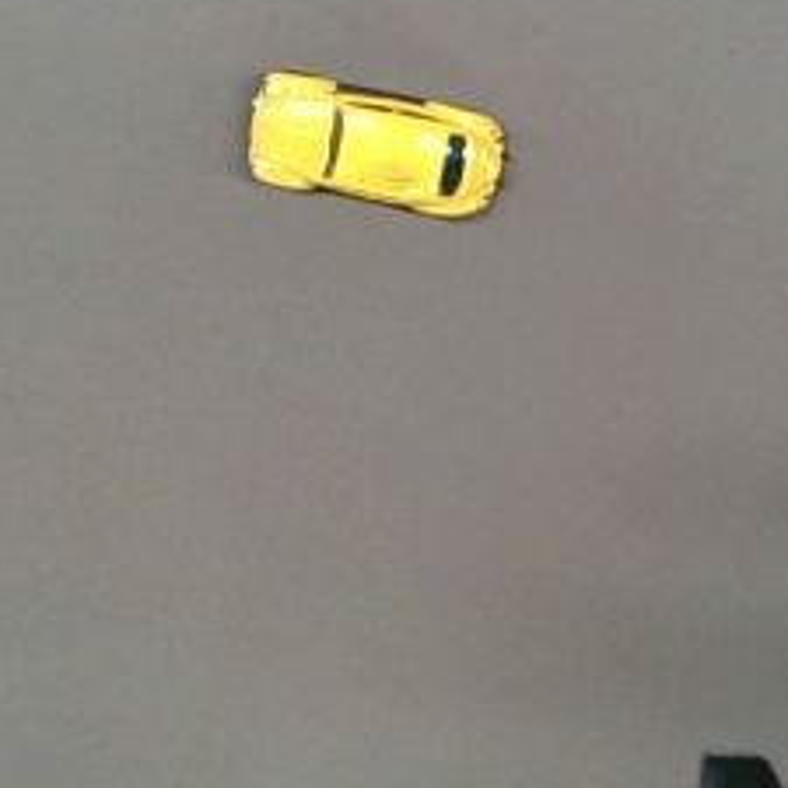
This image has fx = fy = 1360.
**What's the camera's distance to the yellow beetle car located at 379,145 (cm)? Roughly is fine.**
Its depth is about 55 cm.

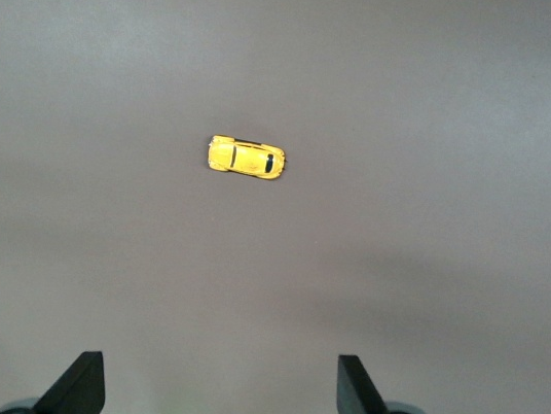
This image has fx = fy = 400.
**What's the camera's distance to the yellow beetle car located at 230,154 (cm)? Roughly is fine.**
Its depth is about 55 cm.

